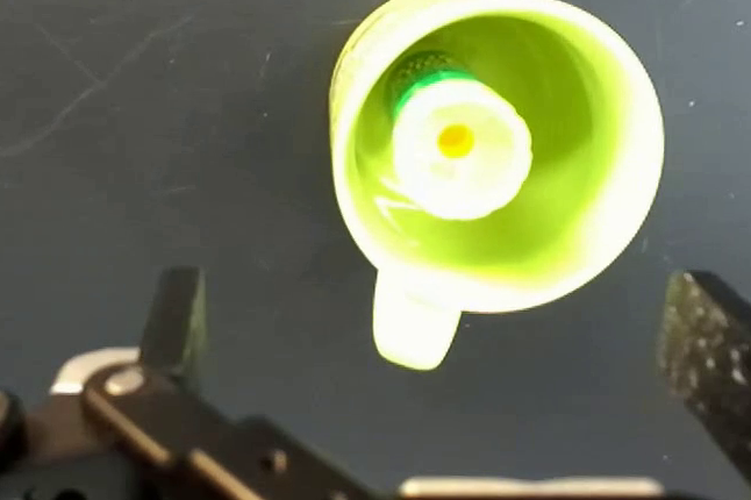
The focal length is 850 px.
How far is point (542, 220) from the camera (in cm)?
26.2
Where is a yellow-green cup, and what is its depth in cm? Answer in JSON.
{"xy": [488, 265], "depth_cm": 24.2}
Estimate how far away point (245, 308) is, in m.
0.343
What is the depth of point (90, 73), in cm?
31.7
